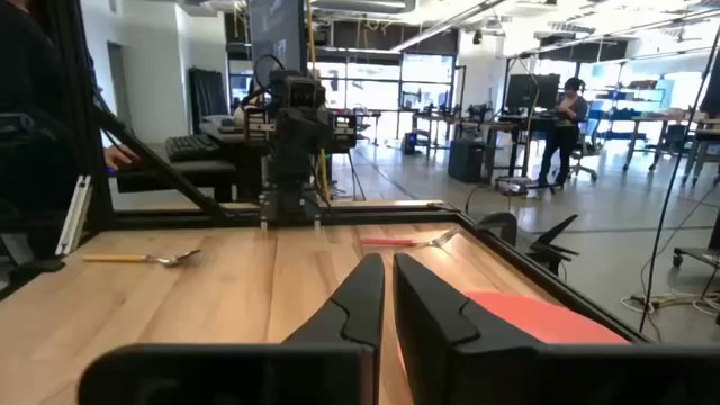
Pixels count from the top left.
I'm wondering how far point 186,78 is from point 201,186. (Unit: cm) A rough figure will do.
Around 503 cm

Say which is nearer to the lens: point 201,186 or point 389,187.
Point 201,186

what depth is point 567,54 at
(Unit: cm) A rough figure will do.
Around 536 cm

Camera-to-point 594,276 range? (Unit: cm) A rough figure will do.
Around 269 cm

I want to know how far point 360,33 is from the camera. (Unit: cm) A rough figure will do.
Around 532 cm

Tell me the distance between the camera and point 422,106. (Unit: cm) A rough figure will do.
Around 566 cm

How far into the scene is point 186,78, counting from the camera? (Unit: cm) A rough figure will do.
Around 525 cm

